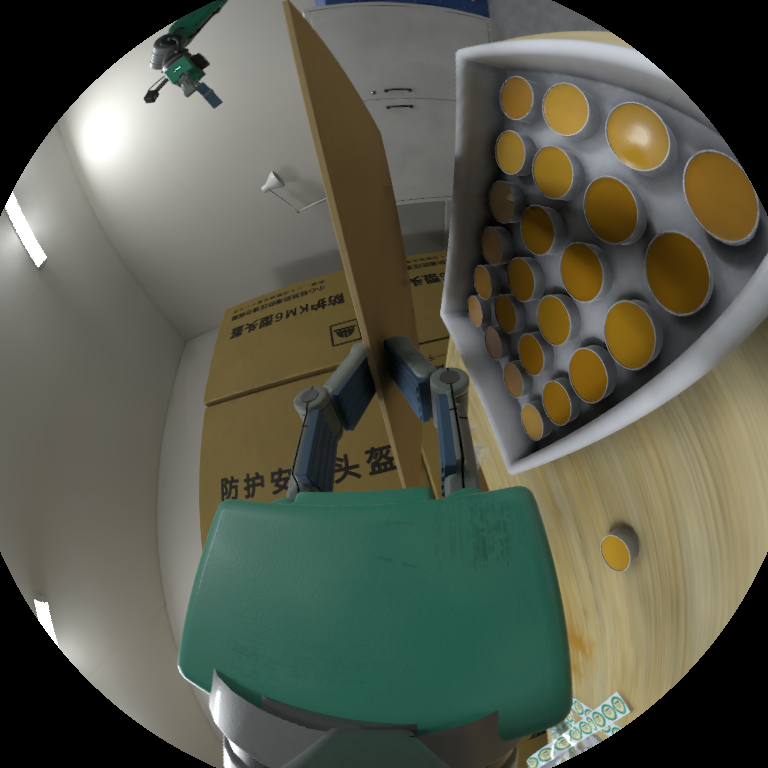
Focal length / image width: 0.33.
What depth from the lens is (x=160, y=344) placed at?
1.572 metres

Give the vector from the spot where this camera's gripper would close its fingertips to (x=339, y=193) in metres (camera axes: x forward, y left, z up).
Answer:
(-0.057, 0.016, 0.057)

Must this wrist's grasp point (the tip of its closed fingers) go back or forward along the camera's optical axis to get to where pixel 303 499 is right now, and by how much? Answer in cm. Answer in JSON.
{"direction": "back", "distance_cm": 7.5}

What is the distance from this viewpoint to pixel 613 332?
0.437 feet

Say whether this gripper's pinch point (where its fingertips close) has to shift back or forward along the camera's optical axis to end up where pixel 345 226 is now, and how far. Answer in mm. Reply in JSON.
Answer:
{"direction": "back", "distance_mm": 51}

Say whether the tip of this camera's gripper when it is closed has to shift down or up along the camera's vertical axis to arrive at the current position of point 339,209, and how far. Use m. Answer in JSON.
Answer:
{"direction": "up", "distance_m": 0.049}

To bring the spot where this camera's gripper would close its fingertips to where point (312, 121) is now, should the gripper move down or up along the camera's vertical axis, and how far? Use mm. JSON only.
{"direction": "up", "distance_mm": 76}

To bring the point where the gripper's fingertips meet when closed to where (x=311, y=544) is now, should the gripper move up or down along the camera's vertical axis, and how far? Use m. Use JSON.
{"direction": "down", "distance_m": 0.038}

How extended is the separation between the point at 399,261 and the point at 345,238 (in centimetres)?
16.9

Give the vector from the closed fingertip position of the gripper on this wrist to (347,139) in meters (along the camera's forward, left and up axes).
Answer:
(-0.049, 0.017, 0.105)

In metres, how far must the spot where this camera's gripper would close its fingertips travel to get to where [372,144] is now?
0.185

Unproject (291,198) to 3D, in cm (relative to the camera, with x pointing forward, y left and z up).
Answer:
(130.5, 62.5, 125.3)

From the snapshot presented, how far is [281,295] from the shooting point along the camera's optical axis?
4.186ft

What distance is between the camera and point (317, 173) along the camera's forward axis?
1.206 m

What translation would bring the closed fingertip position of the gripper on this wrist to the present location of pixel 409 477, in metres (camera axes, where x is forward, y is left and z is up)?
(0.060, -0.020, -0.081)

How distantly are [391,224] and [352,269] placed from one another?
154 mm

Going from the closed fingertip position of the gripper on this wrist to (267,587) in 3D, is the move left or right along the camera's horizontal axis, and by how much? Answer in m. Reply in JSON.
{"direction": "left", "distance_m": 0.021}

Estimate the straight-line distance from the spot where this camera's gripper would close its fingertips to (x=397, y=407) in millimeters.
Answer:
35

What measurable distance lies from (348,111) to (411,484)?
0.861ft

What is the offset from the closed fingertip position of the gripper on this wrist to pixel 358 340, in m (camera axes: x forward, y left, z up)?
(0.894, 0.105, 0.169)
